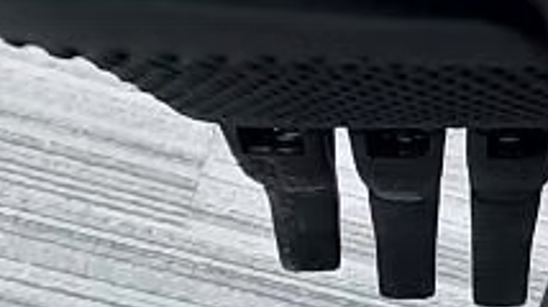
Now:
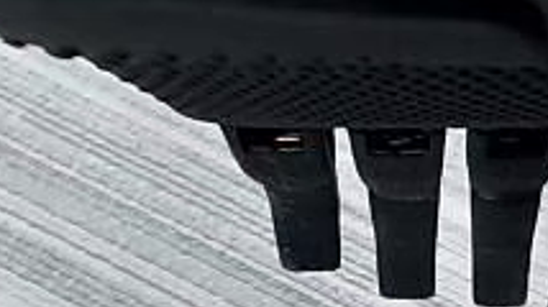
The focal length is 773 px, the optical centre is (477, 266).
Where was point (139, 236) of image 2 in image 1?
out of view
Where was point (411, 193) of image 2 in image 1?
on the gripper
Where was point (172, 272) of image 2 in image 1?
out of view
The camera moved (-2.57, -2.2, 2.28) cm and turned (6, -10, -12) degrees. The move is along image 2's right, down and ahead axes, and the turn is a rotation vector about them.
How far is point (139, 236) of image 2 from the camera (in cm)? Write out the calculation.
Match in image 1: out of view, so can't triangulate
Depth by eye ≈ 58.7 cm
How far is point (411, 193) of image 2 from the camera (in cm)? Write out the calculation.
Match in image 1: it moves with the camera, so can't triangulate
Depth by eye ≈ 15.2 cm
